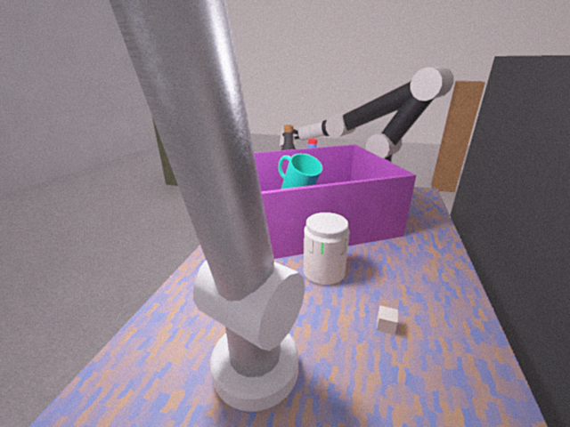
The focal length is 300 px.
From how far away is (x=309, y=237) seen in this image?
22.99 inches

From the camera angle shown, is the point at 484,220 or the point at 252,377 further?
the point at 484,220

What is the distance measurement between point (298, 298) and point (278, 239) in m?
0.30

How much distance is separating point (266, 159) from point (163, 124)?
0.68 metres

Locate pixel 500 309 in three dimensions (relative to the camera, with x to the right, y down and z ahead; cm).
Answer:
(48.0, 21.4, 67.0)

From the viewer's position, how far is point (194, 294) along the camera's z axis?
0.37 metres

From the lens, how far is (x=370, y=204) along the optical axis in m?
0.71

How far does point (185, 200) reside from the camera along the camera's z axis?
27.0cm

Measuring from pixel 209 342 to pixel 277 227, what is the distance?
27.1cm

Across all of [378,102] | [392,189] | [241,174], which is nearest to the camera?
[241,174]

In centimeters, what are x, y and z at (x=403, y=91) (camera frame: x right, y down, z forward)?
(34.6, -35.6, 87.4)

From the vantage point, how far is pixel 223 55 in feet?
0.68

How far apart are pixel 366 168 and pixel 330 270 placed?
42.2 cm

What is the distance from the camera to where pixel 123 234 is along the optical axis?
233.7cm

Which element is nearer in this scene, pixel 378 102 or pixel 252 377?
pixel 252 377

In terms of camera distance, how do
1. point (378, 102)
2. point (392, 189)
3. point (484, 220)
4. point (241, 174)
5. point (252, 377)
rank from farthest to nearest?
point (378, 102) → point (484, 220) → point (392, 189) → point (252, 377) → point (241, 174)

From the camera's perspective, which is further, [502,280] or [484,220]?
[484,220]

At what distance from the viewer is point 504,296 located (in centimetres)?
65.8

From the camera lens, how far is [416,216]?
2.905ft

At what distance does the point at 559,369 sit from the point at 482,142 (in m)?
0.64

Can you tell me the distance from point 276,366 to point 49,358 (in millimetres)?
1499

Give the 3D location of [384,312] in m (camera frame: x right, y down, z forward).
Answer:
(0.170, 0.170, 0.513)

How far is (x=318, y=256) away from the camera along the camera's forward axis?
23.09 inches
